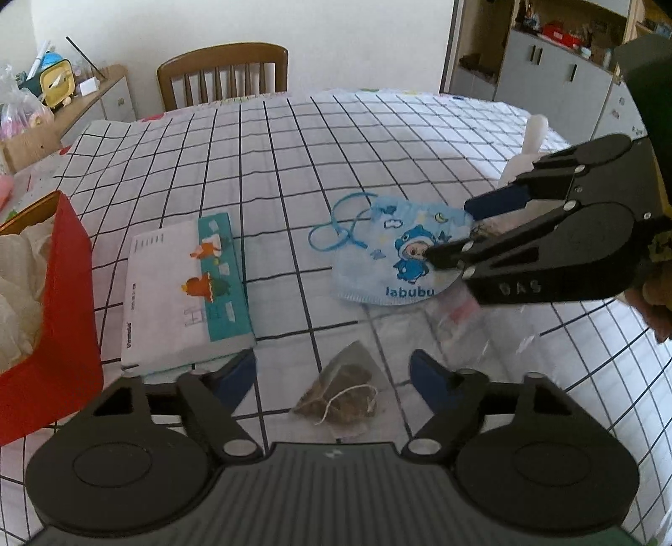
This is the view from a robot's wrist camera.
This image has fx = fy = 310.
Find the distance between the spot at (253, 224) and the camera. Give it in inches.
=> Approx. 10.1 inches.
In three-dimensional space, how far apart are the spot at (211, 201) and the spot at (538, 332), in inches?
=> Approx. 11.9 inches.
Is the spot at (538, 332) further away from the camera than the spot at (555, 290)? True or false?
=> True.
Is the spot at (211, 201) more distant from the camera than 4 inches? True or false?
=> True.
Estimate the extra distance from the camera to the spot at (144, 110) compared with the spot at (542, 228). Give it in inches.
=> Approx. 30.7 inches.
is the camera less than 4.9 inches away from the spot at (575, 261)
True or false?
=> True.
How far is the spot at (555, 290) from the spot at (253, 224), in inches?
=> Approx. 8.9 inches.
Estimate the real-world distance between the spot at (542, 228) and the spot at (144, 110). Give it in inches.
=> Approx. 50.4 inches.
